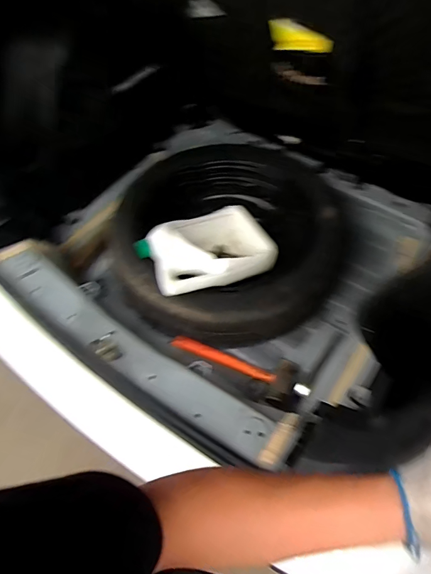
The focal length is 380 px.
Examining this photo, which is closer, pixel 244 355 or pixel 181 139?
pixel 244 355

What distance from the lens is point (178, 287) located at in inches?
36.03

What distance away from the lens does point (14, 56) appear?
79.8cm

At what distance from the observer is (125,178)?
51.72 inches

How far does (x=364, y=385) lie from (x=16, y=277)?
0.866 metres

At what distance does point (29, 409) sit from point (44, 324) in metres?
0.791

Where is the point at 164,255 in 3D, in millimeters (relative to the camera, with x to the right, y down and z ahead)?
(-122, -77, 928)

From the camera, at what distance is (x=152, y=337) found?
1045 mm

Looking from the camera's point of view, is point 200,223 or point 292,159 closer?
point 200,223

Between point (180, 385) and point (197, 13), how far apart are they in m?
0.970

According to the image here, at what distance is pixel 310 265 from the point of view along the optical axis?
3.081ft

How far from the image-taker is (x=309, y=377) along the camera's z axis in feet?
3.184

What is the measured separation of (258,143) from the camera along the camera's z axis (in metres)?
1.382

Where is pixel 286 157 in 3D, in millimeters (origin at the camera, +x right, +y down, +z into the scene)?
(242, -438, 1299)

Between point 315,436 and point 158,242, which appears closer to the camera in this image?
point 315,436

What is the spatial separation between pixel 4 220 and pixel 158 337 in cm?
49.5

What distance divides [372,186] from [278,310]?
1.946 ft

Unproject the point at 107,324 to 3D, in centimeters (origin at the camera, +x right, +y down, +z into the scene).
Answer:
(-29.1, 10.3, 103.4)

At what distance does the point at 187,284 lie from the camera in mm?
921

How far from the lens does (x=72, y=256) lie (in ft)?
3.668

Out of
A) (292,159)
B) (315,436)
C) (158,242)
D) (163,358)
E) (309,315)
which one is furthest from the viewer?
(292,159)

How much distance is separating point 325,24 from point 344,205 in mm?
419

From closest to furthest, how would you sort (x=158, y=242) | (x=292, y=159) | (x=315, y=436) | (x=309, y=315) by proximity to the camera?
(x=315, y=436) → (x=158, y=242) → (x=309, y=315) → (x=292, y=159)
